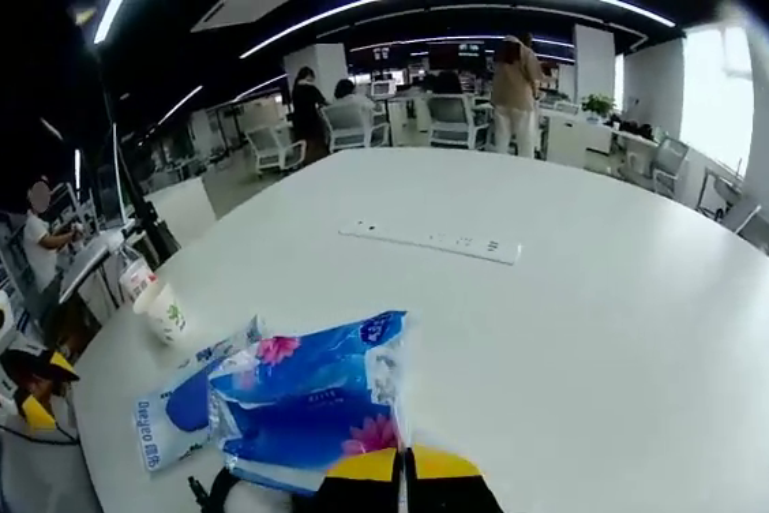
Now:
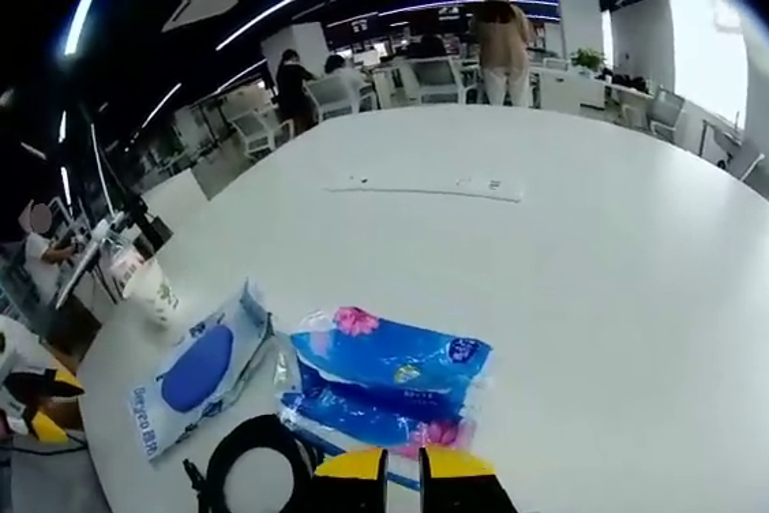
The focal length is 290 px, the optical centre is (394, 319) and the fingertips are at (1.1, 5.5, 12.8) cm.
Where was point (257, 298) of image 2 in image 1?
[263, 333]
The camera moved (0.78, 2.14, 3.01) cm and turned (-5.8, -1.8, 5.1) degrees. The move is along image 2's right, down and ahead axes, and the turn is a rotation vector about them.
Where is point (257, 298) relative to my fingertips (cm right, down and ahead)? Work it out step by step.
In image 1: (263, 333)
Lens distortion: too large to triangulate
Depth by eye ≈ 24.7 cm
Right of the camera ≈ -12.8 cm
Down from the camera ≈ -2.0 cm
From the fingertips = (right, down, depth) - fingertips = (-12.8, -2.0, 24.7) - (1.1, 5.5, 12.8) = (-13.9, -7.5, 11.9) cm
Would closing now pinch that exact spot? no
